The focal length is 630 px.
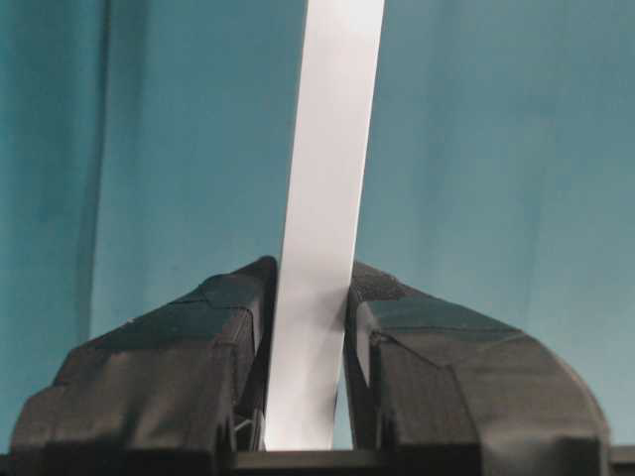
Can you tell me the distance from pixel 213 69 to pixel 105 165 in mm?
108

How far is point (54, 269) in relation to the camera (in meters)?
0.481

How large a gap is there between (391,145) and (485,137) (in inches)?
2.85

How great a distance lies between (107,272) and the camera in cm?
48.3

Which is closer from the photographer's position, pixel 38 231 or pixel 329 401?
pixel 329 401

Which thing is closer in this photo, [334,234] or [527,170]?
[334,234]

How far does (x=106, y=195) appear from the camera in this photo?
0.477 metres

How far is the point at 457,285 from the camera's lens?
0.491 metres

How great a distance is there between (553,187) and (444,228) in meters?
0.089

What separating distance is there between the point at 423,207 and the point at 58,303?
290 millimetres

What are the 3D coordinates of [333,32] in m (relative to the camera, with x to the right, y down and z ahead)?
(0.005, -0.038, 0.119)

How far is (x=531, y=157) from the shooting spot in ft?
1.585

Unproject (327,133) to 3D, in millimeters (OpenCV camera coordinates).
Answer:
(4, -19, 122)

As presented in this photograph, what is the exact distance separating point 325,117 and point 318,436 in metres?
0.067

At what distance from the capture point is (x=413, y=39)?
47.3 centimetres

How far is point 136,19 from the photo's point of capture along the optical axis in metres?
0.465

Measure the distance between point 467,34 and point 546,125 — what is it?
9.2 centimetres

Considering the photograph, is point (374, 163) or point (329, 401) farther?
point (374, 163)

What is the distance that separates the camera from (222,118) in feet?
1.556

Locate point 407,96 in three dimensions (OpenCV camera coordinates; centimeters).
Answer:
(7.7, -10.4, 47.7)

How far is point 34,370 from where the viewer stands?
488mm
